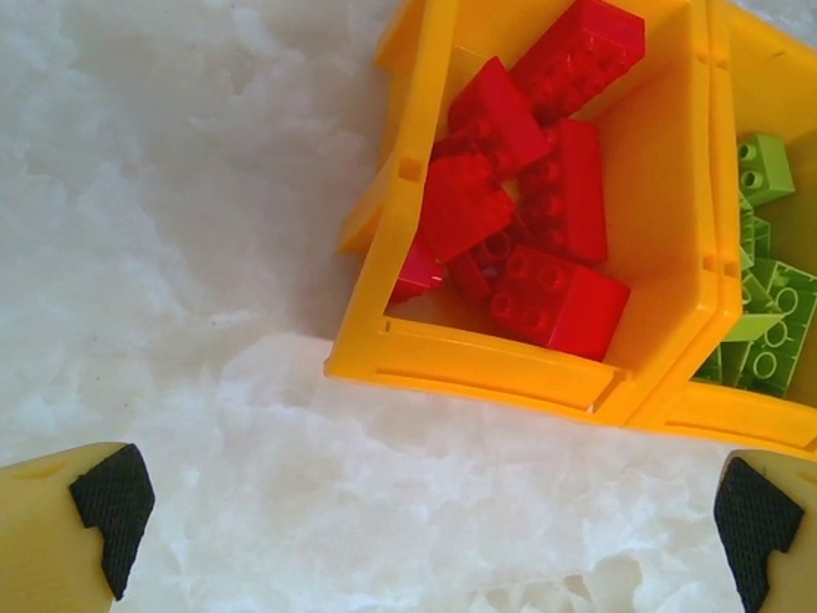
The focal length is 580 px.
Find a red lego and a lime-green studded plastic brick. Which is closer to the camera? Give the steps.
Red lego: pixel (558, 304), depth: about 20.6 cm
Lime-green studded plastic brick: pixel (761, 152), depth: about 30.2 cm
Depths: 20.6 < 30.2
Closer: red lego
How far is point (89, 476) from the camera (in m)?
0.079
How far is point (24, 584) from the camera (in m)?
0.068
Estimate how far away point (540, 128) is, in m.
0.256
